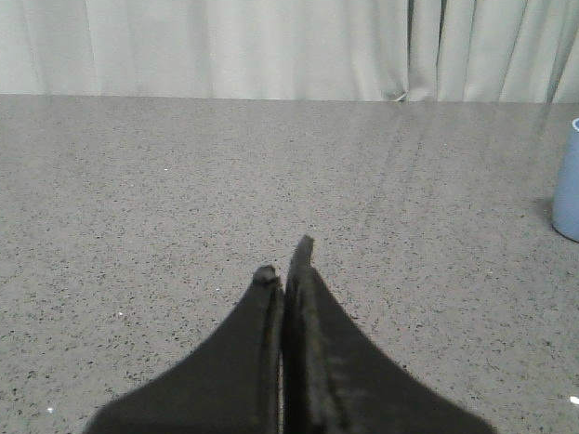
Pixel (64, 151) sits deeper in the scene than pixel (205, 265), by 182 mm.
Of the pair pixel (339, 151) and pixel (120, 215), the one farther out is pixel (339, 151).
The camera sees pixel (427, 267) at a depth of 402 mm.
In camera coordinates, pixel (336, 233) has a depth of 442 mm.
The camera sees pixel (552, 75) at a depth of 833 mm.
